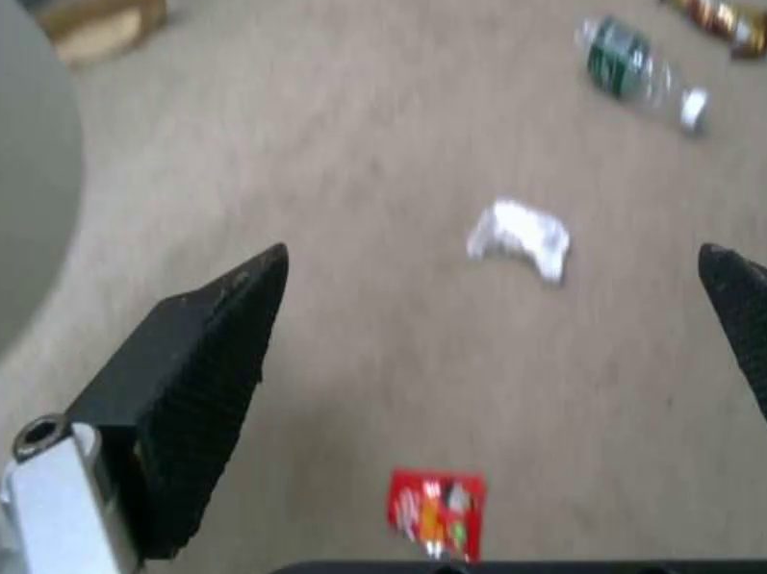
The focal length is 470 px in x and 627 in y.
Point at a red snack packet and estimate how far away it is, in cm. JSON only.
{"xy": [432, 507], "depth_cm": 35.9}
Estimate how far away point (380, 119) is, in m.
0.606
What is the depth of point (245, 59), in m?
0.707
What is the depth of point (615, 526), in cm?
34.5
